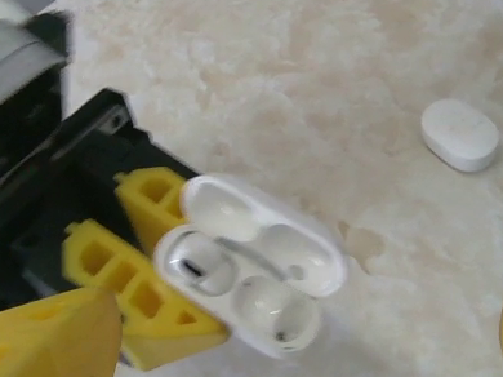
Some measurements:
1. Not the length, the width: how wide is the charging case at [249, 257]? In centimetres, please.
5.3 cm
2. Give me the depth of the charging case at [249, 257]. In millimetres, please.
167 mm
